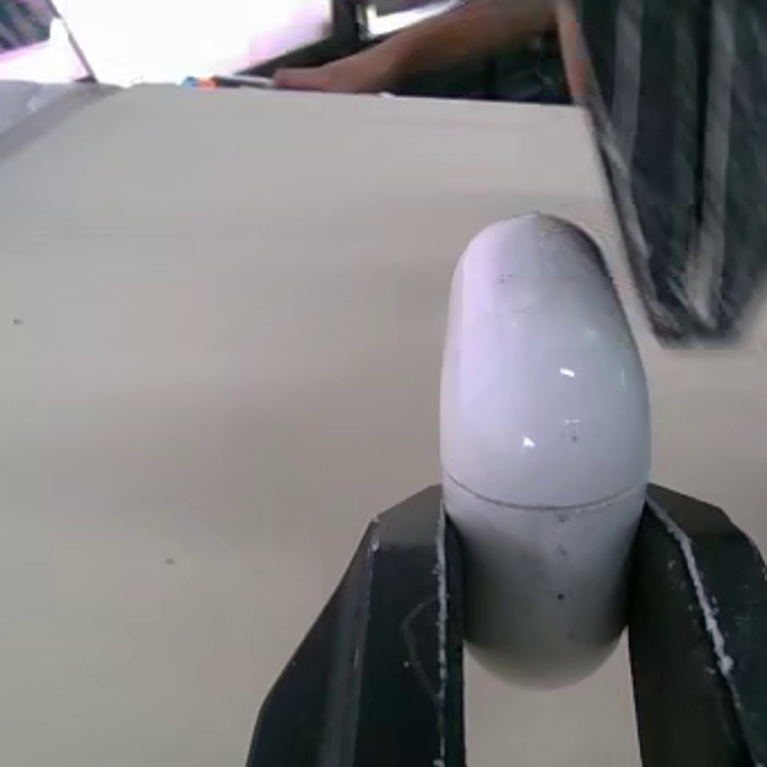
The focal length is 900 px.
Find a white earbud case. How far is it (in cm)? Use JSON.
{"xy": [536, 427], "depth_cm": 7.7}
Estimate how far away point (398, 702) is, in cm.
6.3
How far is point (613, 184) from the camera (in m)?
0.091
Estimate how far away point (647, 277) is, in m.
0.088
